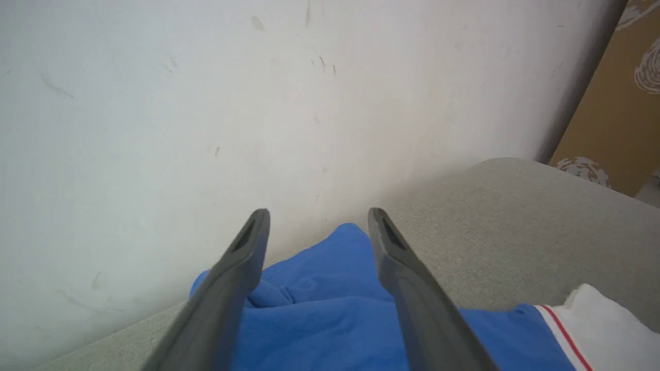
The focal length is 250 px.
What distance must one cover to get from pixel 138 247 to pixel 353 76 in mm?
374

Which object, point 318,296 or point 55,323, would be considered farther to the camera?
point 55,323

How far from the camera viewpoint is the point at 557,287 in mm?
263

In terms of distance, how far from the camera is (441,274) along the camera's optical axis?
286 millimetres

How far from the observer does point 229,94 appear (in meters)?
0.297

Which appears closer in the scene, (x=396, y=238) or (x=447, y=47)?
(x=396, y=238)

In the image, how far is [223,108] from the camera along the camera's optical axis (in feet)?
0.989

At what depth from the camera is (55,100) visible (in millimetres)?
227

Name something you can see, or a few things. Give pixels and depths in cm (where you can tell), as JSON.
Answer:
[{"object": "pale wall", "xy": [206, 102], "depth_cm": 29.0}, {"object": "brown cardboard panel", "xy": [613, 114]}]

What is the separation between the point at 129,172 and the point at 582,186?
2.344 ft

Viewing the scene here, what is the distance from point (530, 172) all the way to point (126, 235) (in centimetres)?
69.0

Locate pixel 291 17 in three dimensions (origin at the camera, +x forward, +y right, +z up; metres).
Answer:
(0.287, -0.041, 0.185)

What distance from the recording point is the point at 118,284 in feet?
1.140

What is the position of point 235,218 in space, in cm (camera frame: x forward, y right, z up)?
(38.3, -13.9, -5.9)

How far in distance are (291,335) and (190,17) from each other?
0.315 metres

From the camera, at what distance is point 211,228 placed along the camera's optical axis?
0.372 meters

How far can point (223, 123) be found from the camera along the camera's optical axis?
0.310 m
